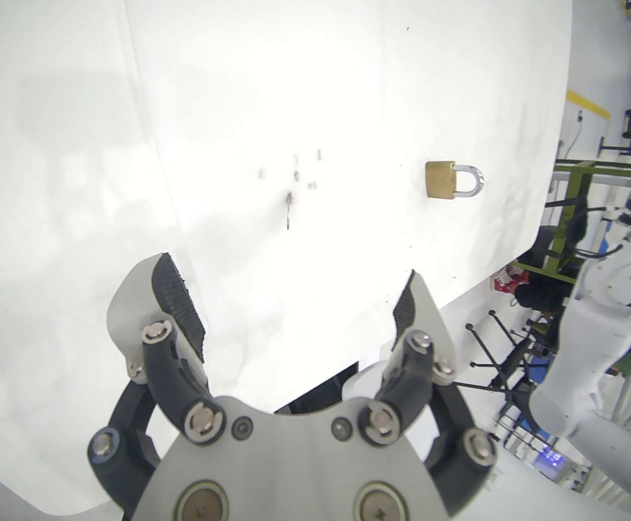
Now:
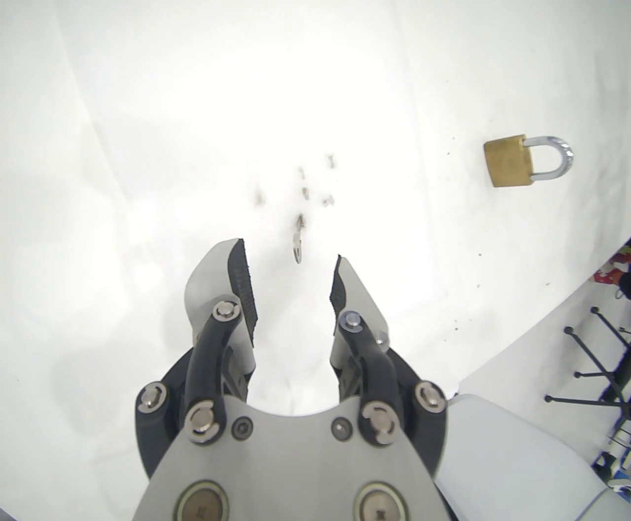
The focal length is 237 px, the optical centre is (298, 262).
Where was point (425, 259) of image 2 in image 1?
[373, 243]
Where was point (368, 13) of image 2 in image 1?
[365, 42]
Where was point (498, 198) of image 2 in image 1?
[429, 205]
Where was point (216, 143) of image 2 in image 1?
[234, 120]
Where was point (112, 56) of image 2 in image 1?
[158, 23]
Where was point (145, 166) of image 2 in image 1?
[172, 127]
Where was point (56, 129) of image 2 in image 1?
[95, 74]
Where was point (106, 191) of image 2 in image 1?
[134, 141]
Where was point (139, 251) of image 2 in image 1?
[155, 200]
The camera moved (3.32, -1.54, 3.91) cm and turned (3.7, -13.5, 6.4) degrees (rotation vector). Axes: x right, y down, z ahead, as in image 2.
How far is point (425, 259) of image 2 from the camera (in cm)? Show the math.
Same point in image 1: (373, 243)
Lens distortion: small
Corrected for the turn = (373, 243) rotated by (-3.7, 13.5, -6.4) degrees = (438, 245)
Disparity in y = 245 - 259 = -14 px
Pixels from centre = 245 - 262 = -17 px
Depth = (focal length · move down - pixels from centre · move ahead) / disparity = (237 · (-1.54) - (-17) · 3.91) / (-14) = (-364.98 - (-66.47)) / (-14) = -298.51 / (-14) = 21.3 cm
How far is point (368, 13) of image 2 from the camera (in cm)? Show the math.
Same point in image 1: (365, 42)
Lens distortion: too large to triangulate
Estimated depth ≈ 14.8 cm
